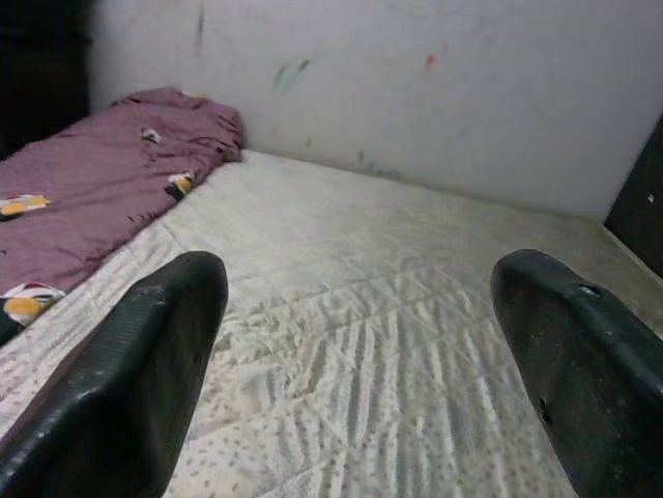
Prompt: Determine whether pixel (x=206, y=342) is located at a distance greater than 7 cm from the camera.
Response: Yes

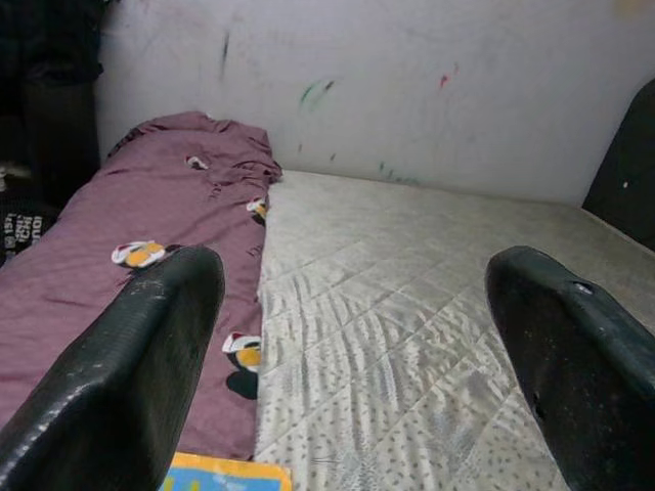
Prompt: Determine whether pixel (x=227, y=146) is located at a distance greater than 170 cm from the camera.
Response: No

